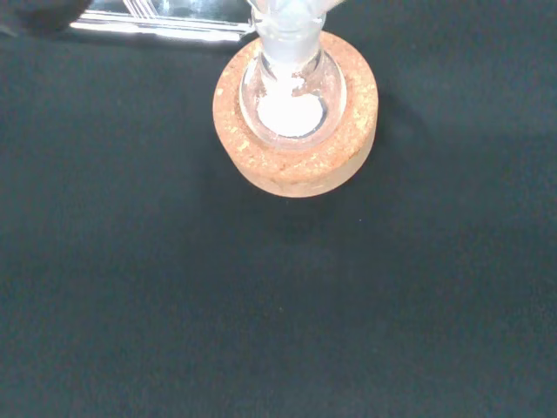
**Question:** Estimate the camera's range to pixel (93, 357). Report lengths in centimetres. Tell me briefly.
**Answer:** In camera coordinates, pixel (93, 357) has a depth of 26.1 cm.

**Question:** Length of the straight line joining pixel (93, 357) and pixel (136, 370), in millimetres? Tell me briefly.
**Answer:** Straight-line distance, pixel (93, 357) to pixel (136, 370): 23 mm.

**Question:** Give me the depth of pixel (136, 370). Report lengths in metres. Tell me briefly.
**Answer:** The distance between the lens and pixel (136, 370) is 0.257 m.

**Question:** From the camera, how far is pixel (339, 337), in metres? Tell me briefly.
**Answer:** From the viewpoint of this photo, pixel (339, 337) is 0.250 m away.

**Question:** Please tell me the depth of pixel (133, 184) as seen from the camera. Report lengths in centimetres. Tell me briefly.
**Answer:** The depth of pixel (133, 184) is 28.3 cm.

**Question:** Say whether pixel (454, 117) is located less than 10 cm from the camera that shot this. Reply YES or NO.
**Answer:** NO

